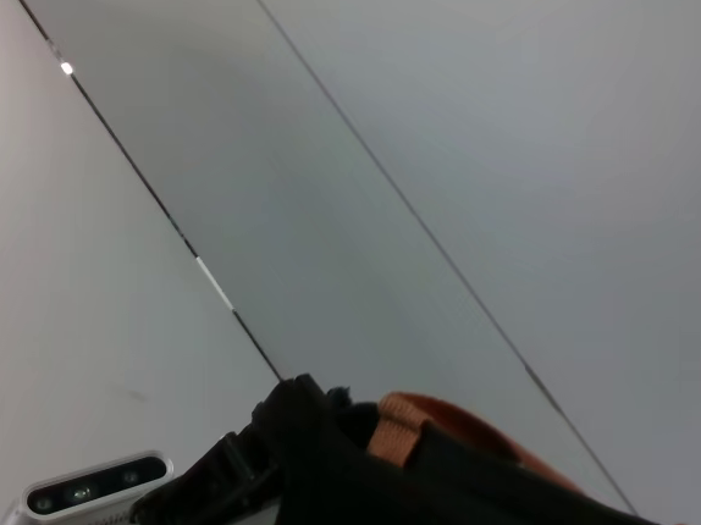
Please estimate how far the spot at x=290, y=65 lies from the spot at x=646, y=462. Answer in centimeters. 46.8 cm
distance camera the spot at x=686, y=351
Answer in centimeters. 51.6 cm
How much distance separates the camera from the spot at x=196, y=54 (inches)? 32.4 in
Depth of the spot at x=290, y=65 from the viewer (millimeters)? 711 mm
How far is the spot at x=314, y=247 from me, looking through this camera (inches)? 31.7 in
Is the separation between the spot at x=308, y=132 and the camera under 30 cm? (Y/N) N
